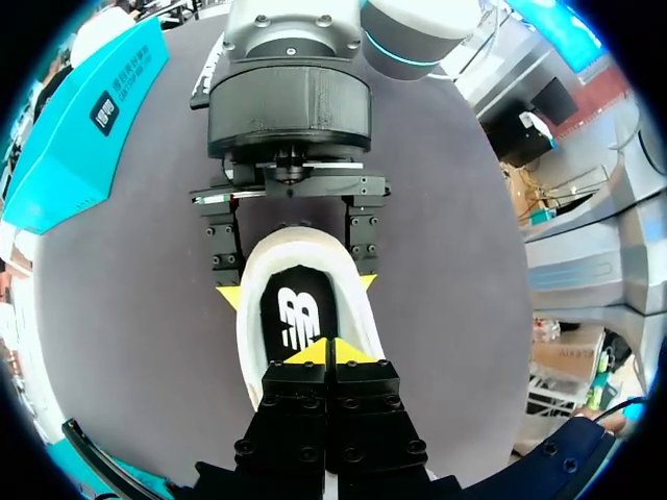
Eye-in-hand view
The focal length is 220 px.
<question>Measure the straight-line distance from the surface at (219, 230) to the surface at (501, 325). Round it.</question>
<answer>0.37 m.</answer>
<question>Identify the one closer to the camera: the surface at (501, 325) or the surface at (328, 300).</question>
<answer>The surface at (328, 300).</answer>
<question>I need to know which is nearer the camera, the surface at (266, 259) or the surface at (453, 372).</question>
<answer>The surface at (266, 259).</answer>
